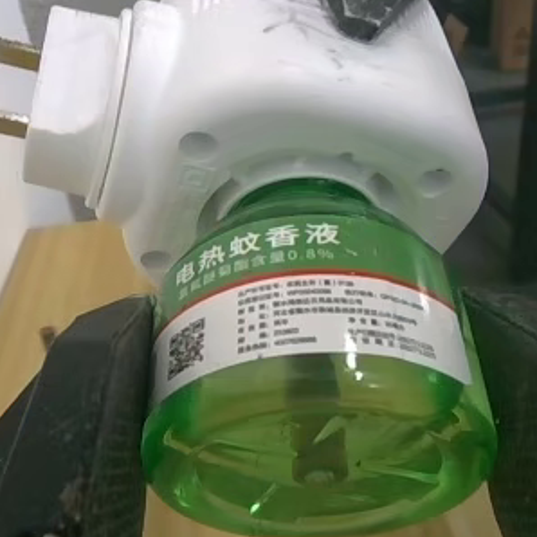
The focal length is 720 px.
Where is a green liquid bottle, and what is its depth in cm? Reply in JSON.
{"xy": [323, 406], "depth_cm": 6.9}
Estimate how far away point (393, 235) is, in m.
0.08
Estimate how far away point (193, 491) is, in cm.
8.1
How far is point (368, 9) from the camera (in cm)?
9.5
